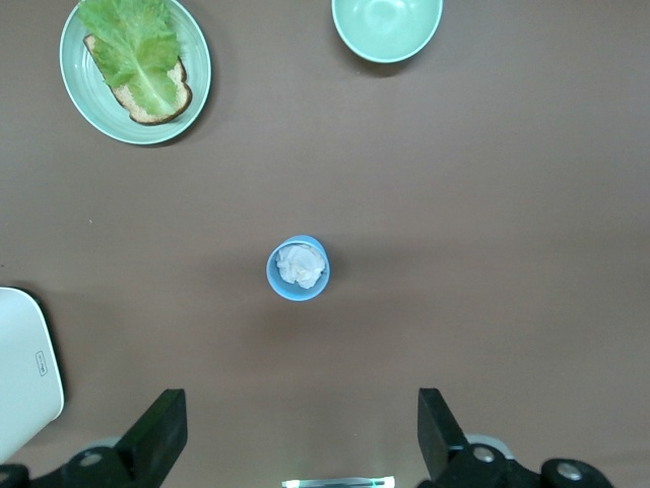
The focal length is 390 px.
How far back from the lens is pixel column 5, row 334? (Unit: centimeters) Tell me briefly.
Approximately 53.1 cm.
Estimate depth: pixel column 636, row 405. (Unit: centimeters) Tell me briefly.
64.7 cm or so.
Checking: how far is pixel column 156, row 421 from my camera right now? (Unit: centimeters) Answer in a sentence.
It's about 12.5 cm away.
